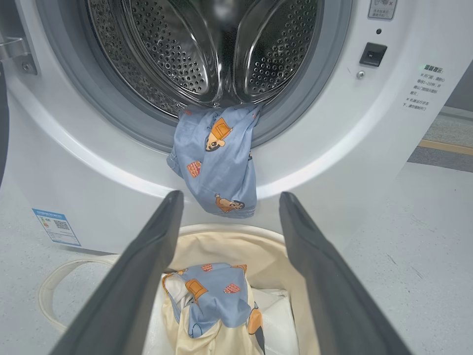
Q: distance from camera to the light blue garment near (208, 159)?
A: 321 mm
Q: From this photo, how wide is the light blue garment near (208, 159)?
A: 119 mm
